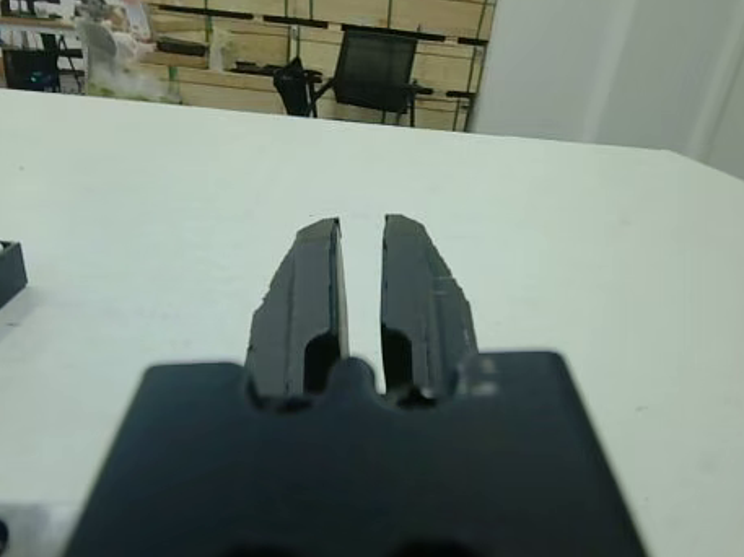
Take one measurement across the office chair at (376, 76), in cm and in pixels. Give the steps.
Actual size ≈ 40.9 cm
Endpoints: (368, 108), (390, 31)
Size in the image = √((390 - 368)² + (108 - 31)²) = 80 px
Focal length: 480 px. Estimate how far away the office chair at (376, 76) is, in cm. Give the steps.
Distance from the camera = focal length · actual size / size in the image = 480 · 40.9 / 80 = 245.4 cm
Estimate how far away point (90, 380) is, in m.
0.169
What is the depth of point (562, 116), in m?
2.745
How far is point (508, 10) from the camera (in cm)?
261.2
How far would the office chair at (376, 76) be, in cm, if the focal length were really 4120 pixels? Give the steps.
Distance from the camera = focal length · actual size / size in the image = 4120 · 40.9 / 80 = 2106.3 cm
